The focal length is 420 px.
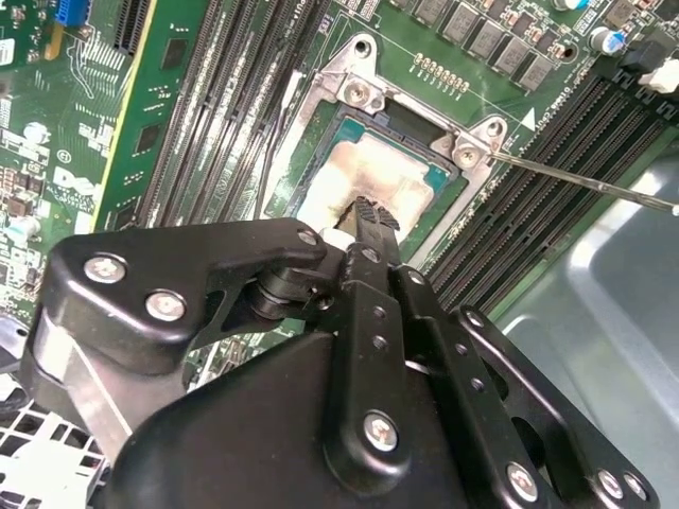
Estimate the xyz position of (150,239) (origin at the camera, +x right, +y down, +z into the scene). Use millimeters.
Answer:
(-36, -3, 81)

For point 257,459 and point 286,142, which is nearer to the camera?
point 257,459

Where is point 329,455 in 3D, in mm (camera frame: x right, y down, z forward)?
(-1, 29, 60)

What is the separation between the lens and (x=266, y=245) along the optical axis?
0.100m

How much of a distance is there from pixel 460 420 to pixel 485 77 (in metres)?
0.117

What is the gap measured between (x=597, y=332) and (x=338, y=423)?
13.5 centimetres

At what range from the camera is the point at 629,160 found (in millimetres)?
158

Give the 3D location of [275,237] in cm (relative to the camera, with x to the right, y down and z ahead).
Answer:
(-1.6, -0.4, 10.6)

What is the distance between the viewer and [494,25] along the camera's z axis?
0.434ft

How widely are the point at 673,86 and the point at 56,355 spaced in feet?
0.573

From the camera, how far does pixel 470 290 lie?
19.3 centimetres

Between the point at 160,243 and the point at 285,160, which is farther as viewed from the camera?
the point at 285,160

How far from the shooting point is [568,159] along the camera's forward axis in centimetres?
15.8

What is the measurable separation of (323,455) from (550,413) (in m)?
0.063

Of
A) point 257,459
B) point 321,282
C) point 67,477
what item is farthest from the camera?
point 67,477

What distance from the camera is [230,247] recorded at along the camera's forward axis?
0.093 meters

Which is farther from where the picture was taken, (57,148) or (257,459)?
(57,148)

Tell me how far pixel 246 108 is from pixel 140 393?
11.2cm

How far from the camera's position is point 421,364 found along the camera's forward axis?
0.315 ft

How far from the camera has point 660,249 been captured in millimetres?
150

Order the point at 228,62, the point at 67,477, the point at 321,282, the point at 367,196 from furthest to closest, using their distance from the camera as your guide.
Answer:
the point at 67,477 → the point at 367,196 → the point at 228,62 → the point at 321,282

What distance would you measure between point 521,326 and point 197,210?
0.151 meters

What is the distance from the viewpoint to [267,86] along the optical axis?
145 mm
